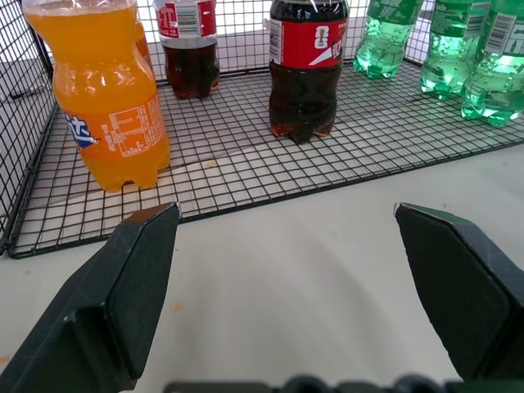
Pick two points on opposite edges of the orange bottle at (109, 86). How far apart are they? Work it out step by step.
True span ≈ 6.0 cm
Opposite edges: (57, 101), (153, 75)
Apparent span = √((153 - 57)² + (101 - 75)²) = 99 px
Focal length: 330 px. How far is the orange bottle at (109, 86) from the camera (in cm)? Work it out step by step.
Depth = focal length × true span / apparent span = 330 × 6.0 / 99 = 20.0 cm
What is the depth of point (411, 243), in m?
0.096
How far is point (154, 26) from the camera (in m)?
0.338
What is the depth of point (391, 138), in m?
0.301
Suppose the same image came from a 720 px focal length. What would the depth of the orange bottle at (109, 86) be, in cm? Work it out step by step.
Depth = focal length × true span / apparent span = 720 × 6.0 / 99 = 43.6 cm
